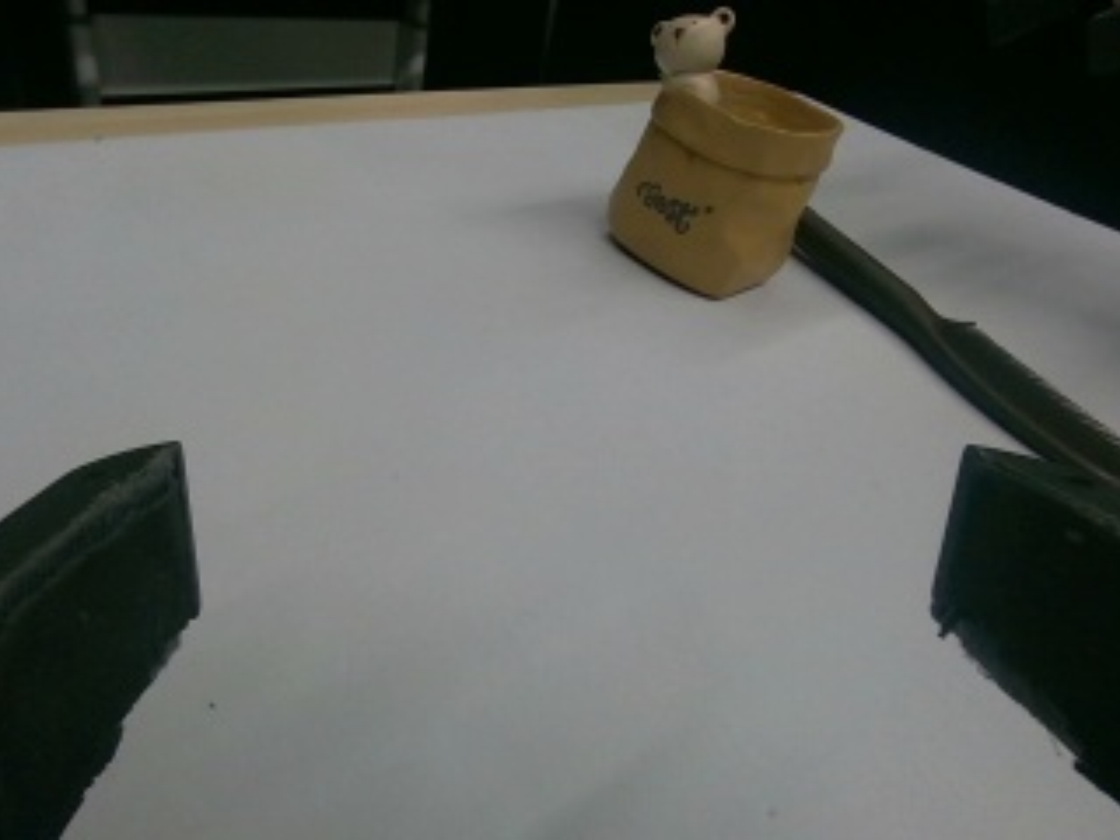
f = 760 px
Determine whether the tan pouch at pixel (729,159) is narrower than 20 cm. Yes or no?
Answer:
Yes
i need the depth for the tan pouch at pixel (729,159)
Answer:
30.3 cm
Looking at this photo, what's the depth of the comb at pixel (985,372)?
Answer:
31.8 cm
